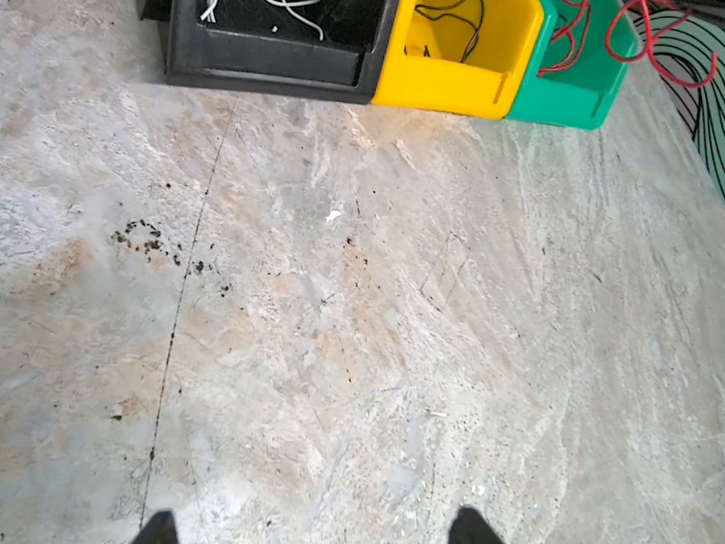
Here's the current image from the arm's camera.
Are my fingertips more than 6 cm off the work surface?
yes
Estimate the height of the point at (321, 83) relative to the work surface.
3.2 cm
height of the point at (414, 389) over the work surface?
0.0 cm
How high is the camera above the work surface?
22.5 cm
